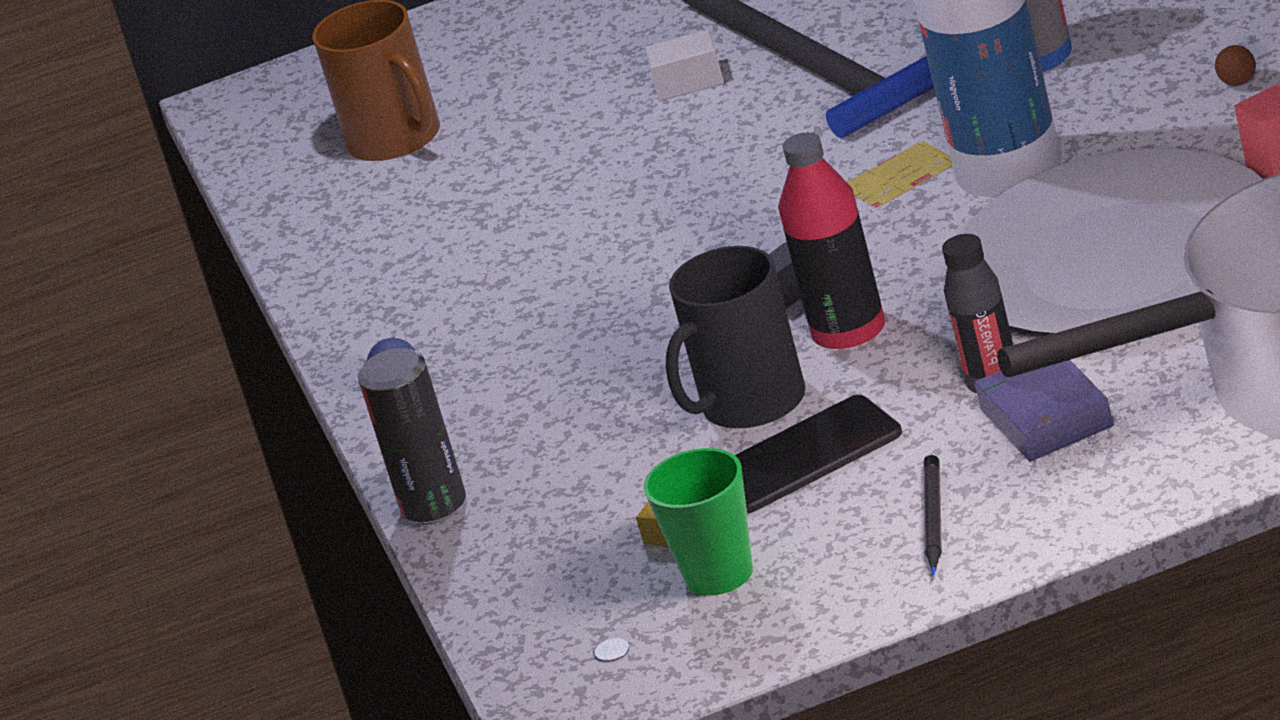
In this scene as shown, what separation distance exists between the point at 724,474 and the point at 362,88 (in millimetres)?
756

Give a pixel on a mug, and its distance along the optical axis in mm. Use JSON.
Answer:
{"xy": [734, 339], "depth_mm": 3823}

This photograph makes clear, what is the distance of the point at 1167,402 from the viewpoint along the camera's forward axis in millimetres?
3763

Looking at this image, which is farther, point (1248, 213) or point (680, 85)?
point (680, 85)

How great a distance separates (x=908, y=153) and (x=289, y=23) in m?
0.68

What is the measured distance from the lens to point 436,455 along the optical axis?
12.559ft

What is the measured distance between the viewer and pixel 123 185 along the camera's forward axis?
6.27m

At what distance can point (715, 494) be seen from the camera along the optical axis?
12.164 ft

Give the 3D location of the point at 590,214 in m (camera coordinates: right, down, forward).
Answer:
(-0.041, -0.121, 4.191)

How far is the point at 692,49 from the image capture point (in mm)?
4312

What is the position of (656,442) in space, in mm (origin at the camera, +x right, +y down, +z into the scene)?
(13, 64, 3880)

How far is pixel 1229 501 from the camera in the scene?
363.9 cm

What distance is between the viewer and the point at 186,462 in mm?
5692

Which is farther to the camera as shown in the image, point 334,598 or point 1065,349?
point 334,598

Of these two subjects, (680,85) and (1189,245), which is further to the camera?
(680,85)

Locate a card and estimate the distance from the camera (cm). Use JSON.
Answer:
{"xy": [900, 174], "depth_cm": 412.6}

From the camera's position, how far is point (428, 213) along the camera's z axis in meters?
4.26

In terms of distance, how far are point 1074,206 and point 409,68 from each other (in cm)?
62.2

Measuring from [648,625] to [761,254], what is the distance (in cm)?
33.8
